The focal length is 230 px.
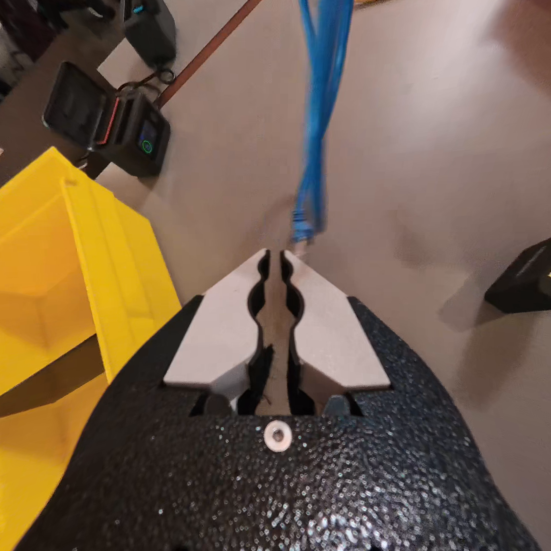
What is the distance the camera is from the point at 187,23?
32.7 centimetres

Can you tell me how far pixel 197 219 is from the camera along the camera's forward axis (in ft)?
0.846

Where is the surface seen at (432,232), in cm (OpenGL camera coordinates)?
(12.8, 3.5, -18.8)

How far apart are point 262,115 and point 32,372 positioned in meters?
0.381

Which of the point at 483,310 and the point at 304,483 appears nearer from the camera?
the point at 304,483

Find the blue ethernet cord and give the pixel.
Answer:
(320, 119)

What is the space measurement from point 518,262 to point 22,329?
475 millimetres

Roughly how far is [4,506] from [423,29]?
570 millimetres

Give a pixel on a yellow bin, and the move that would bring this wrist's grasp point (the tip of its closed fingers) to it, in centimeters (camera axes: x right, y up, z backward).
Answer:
(74, 268), offset (-24.6, -0.7, -13.0)

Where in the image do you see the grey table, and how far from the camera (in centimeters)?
(417,149), 20.4 centimeters

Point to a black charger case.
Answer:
(119, 128)

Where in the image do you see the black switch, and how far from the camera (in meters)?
[521,286], 0.134 meters

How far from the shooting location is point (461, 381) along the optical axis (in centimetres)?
16.4

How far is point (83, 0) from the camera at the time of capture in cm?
153.1

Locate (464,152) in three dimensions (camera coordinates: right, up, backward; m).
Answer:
(0.157, 0.102, -0.193)

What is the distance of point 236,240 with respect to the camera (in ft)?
0.784

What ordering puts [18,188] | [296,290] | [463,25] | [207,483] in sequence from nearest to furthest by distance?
[207,483]
[296,290]
[18,188]
[463,25]

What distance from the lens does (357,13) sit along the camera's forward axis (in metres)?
0.250

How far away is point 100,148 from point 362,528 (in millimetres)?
342

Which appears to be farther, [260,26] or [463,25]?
[260,26]

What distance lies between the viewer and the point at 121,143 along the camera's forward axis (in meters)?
0.242

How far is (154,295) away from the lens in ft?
0.657
